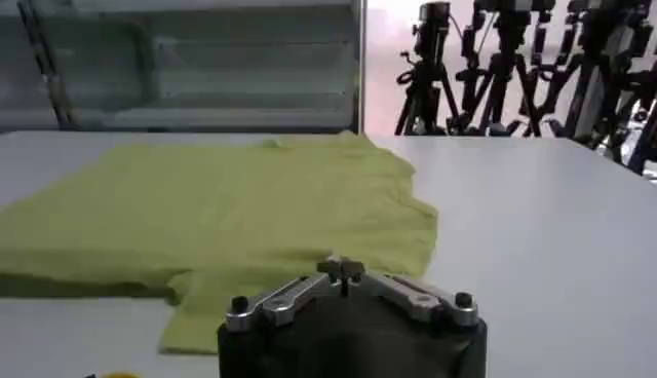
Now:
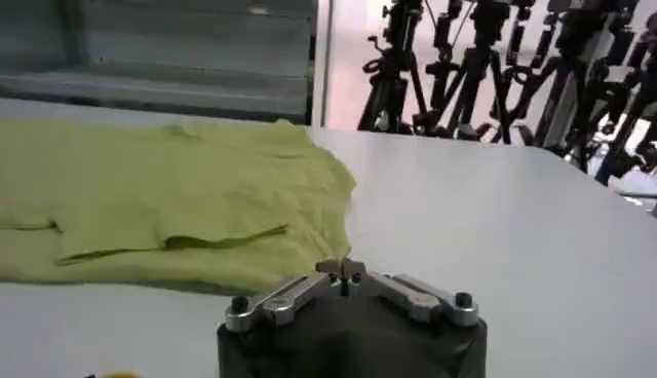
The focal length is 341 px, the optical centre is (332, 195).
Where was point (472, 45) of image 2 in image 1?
[497, 51]
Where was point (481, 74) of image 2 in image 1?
[508, 76]
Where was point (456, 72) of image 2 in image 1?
[484, 77]
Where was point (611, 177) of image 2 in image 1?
[646, 161]
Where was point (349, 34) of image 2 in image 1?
[382, 51]
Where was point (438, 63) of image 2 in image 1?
[467, 70]
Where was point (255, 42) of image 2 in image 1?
[298, 66]
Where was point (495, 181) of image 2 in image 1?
[523, 166]
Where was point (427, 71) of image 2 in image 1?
[457, 78]
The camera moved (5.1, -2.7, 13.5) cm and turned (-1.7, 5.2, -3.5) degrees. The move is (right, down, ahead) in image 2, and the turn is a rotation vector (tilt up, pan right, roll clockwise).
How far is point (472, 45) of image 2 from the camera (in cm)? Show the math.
Match in image 1: (497, 51)
Lens distortion: small
Corrected for the turn = (497, 51) rotated by (1.7, -5.2, 3.5) degrees = (470, 54)
Disparity in y = 54 - 45 = 9 px, too small to triangulate
Depth by eye: about 110.0 cm
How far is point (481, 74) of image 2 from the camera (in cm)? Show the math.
Match in image 1: (508, 76)
Lens distortion: small
Corrected for the turn = (508, 76) rotated by (1.7, -5.2, 3.5) degrees = (479, 80)
Disparity in y = 80 - 74 = 6 px, too small to triangulate
Depth by eye: about 106.5 cm
